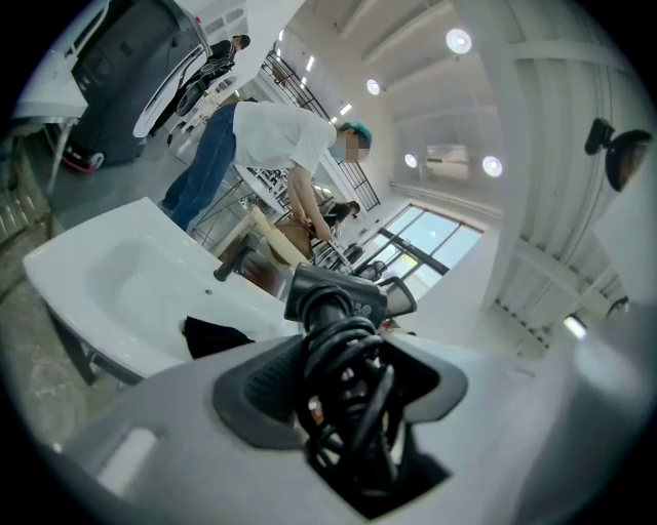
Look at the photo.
Question: quick check: the surface at (422, 272) or the surface at (409, 232) closer to cam?
Answer: The surface at (422, 272).

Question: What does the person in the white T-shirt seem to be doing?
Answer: Bending over and handling something

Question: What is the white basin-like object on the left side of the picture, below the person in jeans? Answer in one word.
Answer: Sink

Question: Tell me the distance from the viewpoint to the point at (213, 333). (in m) No need to be exact.
Answer: Approximately 0.4 m.

Question: What's the z-distance of the surface at (407, 217) from the camera, in m? No need to be exact.
Answer: Approximately 6.0 m.

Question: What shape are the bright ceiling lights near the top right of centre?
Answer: Round

Question: How far would I have to move to get from the surface at (407, 217) to the point at (213, 333) in a straight line, in m? No need to be exact.
Answer: Approximately 6.8 m.

